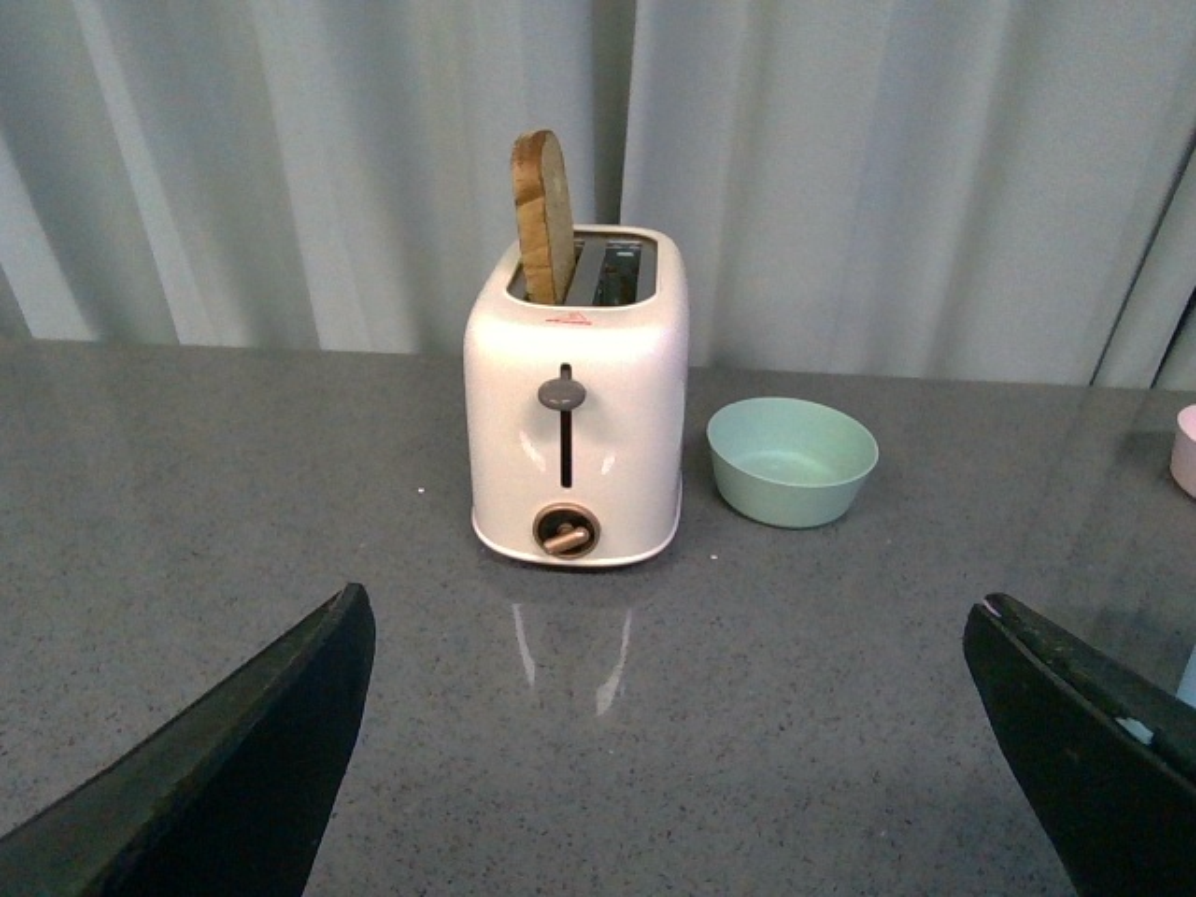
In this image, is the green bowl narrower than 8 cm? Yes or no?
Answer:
No.
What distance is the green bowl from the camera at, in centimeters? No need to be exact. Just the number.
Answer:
58
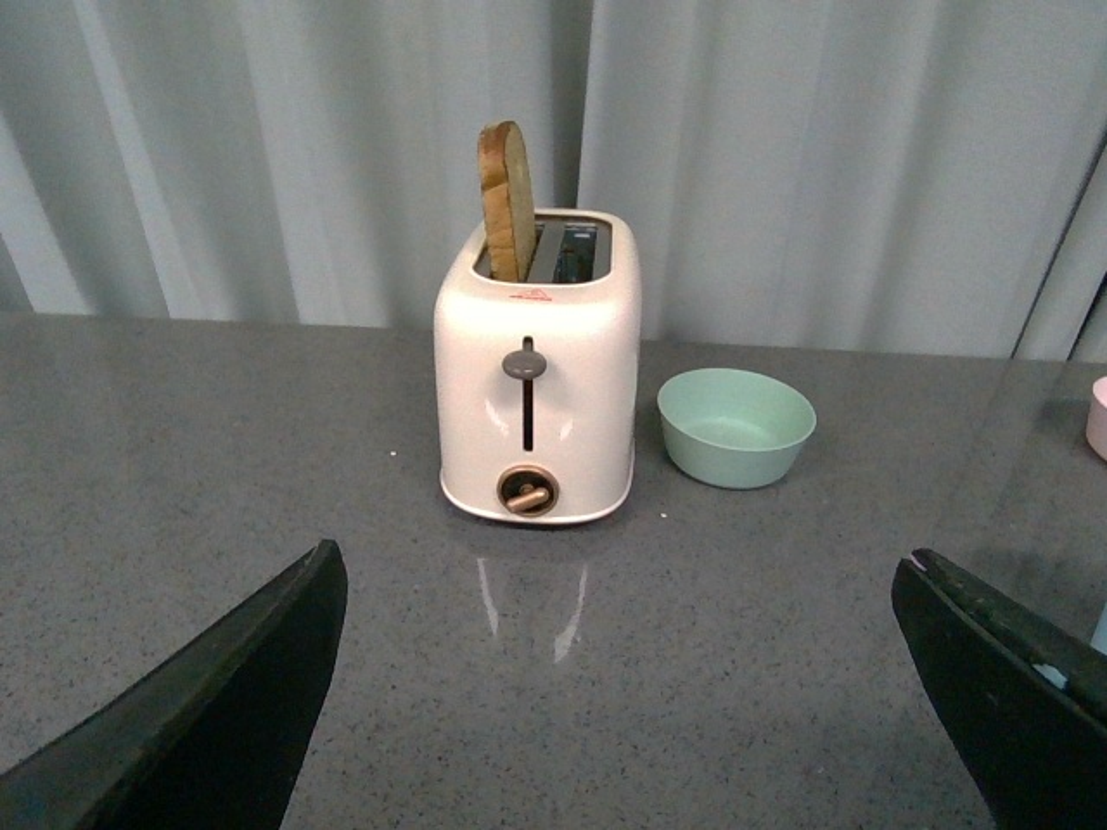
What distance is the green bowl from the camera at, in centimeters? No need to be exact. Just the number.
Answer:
58
